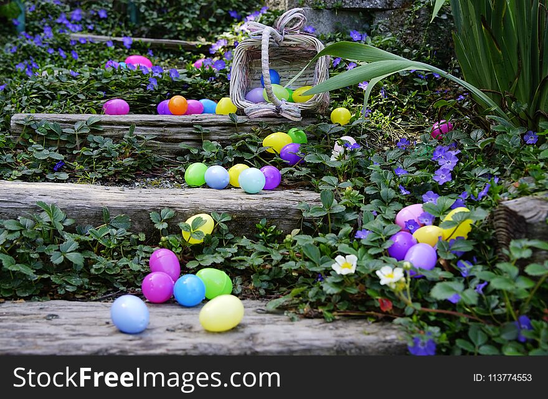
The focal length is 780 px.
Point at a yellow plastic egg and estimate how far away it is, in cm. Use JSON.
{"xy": [222, 314], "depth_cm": 95.3}
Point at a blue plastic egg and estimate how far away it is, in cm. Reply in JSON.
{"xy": [129, 314], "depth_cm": 95.2}
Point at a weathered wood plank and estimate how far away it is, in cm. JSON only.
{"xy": [162, 126], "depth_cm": 140.5}
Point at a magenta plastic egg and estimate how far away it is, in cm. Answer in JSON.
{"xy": [165, 262], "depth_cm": 108.4}
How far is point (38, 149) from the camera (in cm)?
134.5
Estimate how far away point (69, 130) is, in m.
1.359
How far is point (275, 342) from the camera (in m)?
0.932
